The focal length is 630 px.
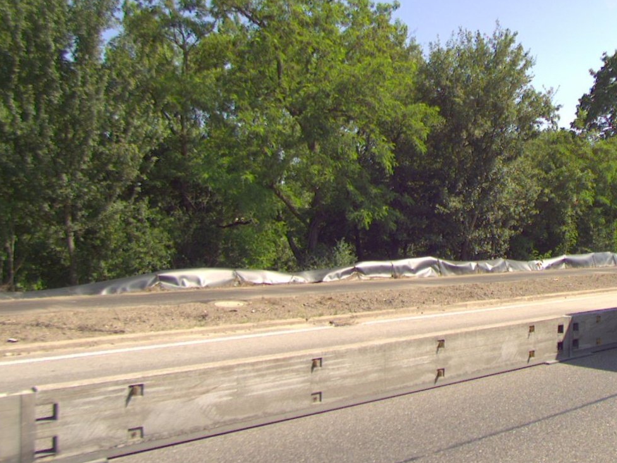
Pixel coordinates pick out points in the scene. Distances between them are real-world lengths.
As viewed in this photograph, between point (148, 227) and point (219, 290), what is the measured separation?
15.0 feet

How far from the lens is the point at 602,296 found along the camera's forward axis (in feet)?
47.3

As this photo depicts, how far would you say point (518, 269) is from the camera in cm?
2054

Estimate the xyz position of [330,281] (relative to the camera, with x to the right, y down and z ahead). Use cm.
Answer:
(60, 123, 1612)

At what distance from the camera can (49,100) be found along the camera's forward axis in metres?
15.2

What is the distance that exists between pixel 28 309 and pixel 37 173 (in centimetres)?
758

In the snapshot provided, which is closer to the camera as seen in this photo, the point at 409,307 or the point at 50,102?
the point at 409,307

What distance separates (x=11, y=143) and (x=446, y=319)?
11.1 metres

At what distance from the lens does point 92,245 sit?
16.4m

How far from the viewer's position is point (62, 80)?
15.7 meters

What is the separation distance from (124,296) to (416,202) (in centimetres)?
1280

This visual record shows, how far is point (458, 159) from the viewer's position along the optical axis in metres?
21.4

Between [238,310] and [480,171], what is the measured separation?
1408 centimetres

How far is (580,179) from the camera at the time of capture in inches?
939

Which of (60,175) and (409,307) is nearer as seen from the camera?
(409,307)

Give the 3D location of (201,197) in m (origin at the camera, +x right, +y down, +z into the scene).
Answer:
(-3.30, -1.05, 20.34)

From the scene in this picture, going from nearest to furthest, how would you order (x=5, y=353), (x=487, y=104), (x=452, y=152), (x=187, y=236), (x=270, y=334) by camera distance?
(x=5, y=353) → (x=270, y=334) → (x=187, y=236) → (x=487, y=104) → (x=452, y=152)

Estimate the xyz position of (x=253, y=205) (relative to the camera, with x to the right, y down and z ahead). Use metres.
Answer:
(-1.40, -0.64, 16.84)

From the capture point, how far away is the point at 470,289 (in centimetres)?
1426

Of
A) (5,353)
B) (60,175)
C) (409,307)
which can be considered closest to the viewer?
(5,353)

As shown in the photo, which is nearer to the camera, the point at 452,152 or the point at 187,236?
the point at 187,236

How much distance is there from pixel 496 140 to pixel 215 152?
31.6 ft

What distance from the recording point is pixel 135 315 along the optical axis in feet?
32.9
